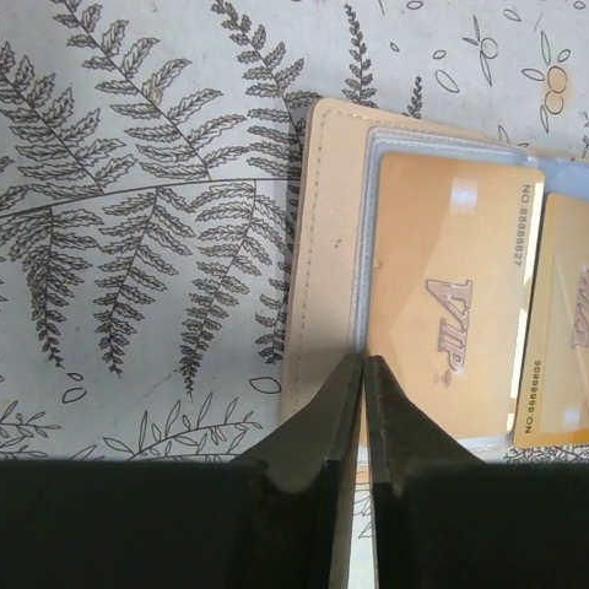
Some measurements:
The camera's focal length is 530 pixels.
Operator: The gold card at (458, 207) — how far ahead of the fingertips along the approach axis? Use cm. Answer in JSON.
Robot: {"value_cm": 3.9}
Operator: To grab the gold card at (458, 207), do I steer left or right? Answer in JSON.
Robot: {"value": "right"}
